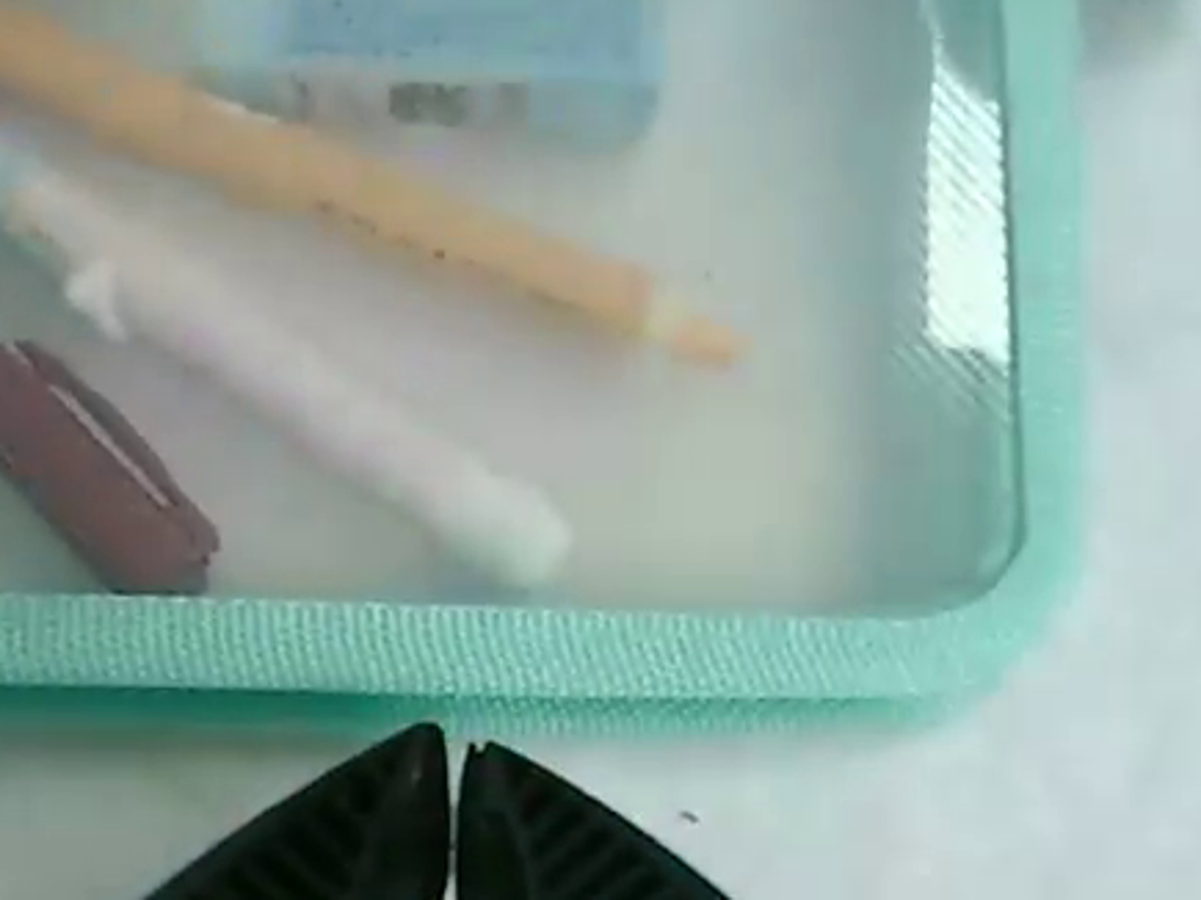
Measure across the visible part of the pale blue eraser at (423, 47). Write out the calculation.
Physical size ≈ 6.7 cm
Edges: (196, 31), (665, 65)
Size in pixels = sqrt((665 - 196)^2 + (65 - 31)^2) = 470 px
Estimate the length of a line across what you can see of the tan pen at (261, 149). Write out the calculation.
Physical size ≈ 1.2 cm
Edges: (242, 197), (274, 121)
Size in pixels = sqrt((274 - 242)^2 + (197 - 121)^2) = 82 px
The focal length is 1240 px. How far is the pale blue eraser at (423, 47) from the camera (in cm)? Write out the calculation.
Distance from the camera = focal length * physical size / size in pixels = 1240 * 6.7 / 470 = 17.7 cm
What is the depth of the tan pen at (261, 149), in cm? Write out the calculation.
Distance from the camera = focal length * physical size / size in pixels = 1240 * 1.2 / 82 = 18.1 cm
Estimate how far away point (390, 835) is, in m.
0.120
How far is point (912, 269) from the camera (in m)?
0.178
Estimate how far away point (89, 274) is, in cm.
16.7
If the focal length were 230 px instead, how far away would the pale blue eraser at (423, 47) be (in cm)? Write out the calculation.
Distance from the camera = focal length * physical size / size in pixels = 230 * 6.7 / 470 = 3.3 cm
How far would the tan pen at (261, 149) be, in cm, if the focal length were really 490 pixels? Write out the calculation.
Distance from the camera = focal length * physical size / size in pixels = 490 * 1.2 / 82 = 7.2 cm
